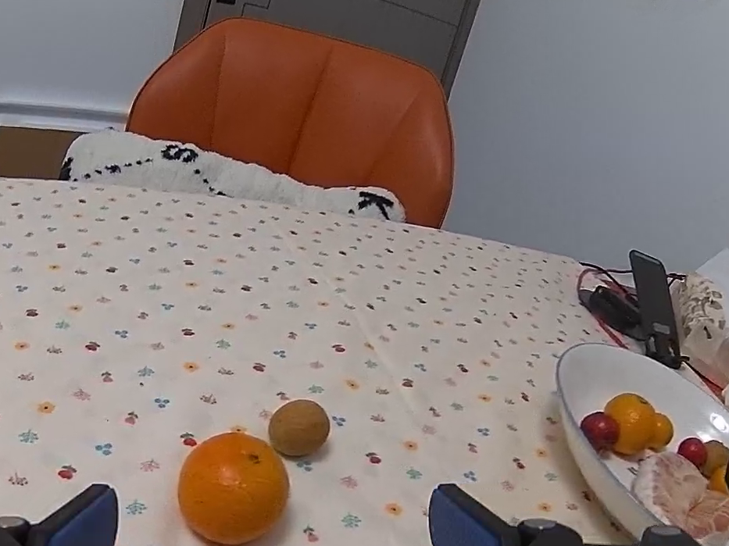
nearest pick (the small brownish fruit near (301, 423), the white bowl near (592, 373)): the small brownish fruit
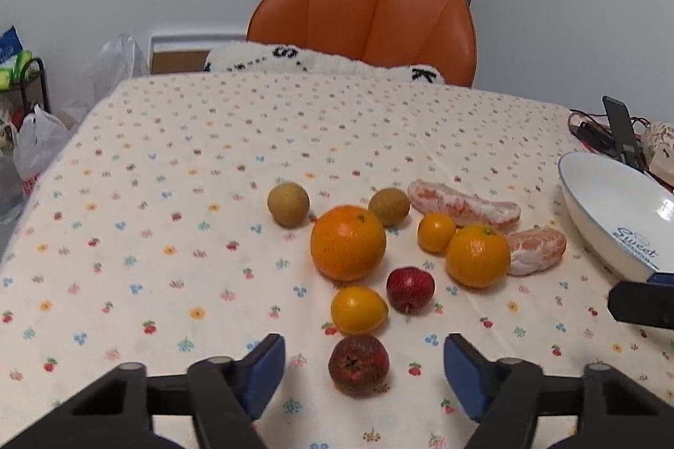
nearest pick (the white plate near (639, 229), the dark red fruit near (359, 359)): the dark red fruit
